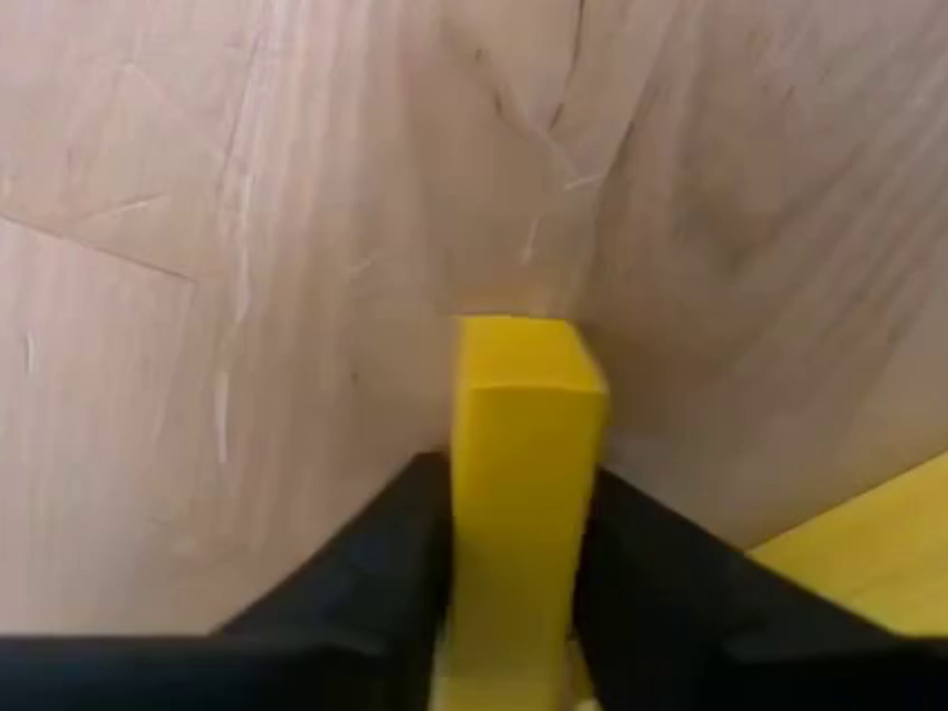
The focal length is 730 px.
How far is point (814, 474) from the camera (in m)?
0.097
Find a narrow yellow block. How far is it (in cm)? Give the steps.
Pixel: (516, 499)
Endpoints: (454, 539), (579, 549)
Size in the image = sqrt((579 - 454)**2 + (549 - 539)**2) = 125 px
Actual size ~ 1.4 cm
Depth = focal length * actual size / size in the image = 730 * 1.4 / 125 = 8.2 cm
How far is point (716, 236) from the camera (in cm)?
8.6
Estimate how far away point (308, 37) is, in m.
0.079
